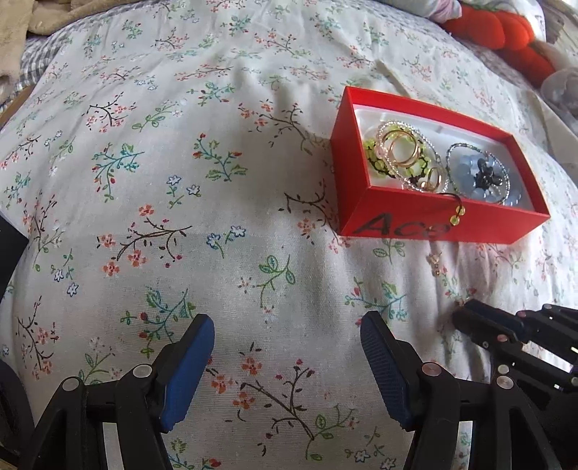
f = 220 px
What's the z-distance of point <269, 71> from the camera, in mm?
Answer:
The distance from the camera to point <269, 71> is 248 mm.
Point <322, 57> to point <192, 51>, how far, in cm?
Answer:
Measured point to point, point <322, 57> and point <192, 51> are 17.6 cm apart.
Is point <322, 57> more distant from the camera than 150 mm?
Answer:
Yes.
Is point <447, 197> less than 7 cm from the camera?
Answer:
No.
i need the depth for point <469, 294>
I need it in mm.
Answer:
From where the picture was taken, point <469, 294> is about 169 mm away.
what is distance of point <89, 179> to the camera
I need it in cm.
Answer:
Relative to the camera, point <89, 179> sits at a depth of 15.7 cm.
